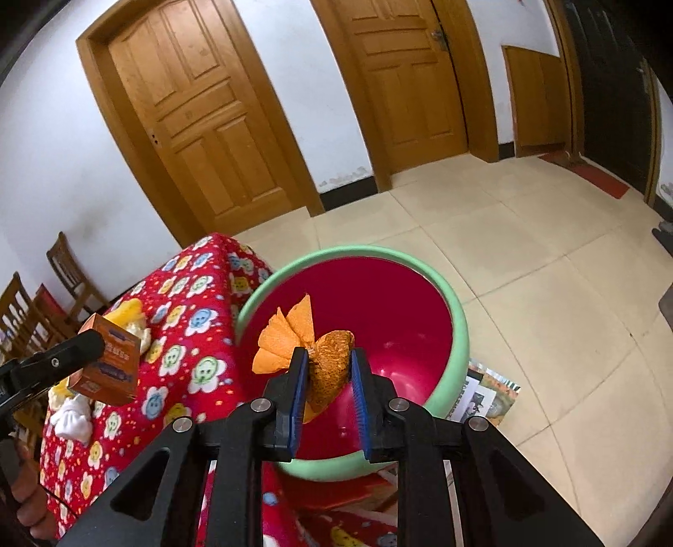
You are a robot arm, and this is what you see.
Has the crumpled orange wrapper at x=328, y=370 got more than 0.9ft of space between it and the camera? No.
The crumpled orange wrapper at x=328, y=370 to the point at x=277, y=233, how far? The crumpled orange wrapper at x=328, y=370 and the point at x=277, y=233 sit about 5.0ft from each other.
Camera distance of the point at x=188, y=287? The estimated depth of the point at x=188, y=287 from the camera is 1.0ft.
how far between the point at x=188, y=287 and the point at x=281, y=181 The point at x=281, y=181 lies at a distance from the point at x=188, y=287 of about 4.7ft.
The point at x=467, y=125 is less than 2ft from camera, true? No.
What distance is the point at x=277, y=233 from the camera at? The image puts the point at x=277, y=233 at a depth of 5.1ft.
At what distance from the camera does the point at x=345, y=177 appear? The camera is separated from the point at x=345, y=177 by 4.7ft.
